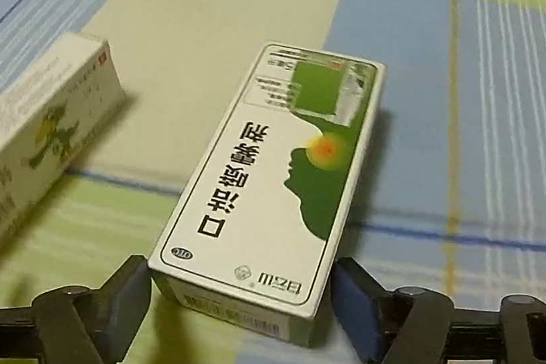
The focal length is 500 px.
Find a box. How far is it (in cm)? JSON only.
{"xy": [248, 242], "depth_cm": 13.9}
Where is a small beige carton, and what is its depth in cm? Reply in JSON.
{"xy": [3, 164], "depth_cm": 18.4}
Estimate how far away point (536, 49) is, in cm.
24.9
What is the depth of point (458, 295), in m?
0.17
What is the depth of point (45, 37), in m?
0.29
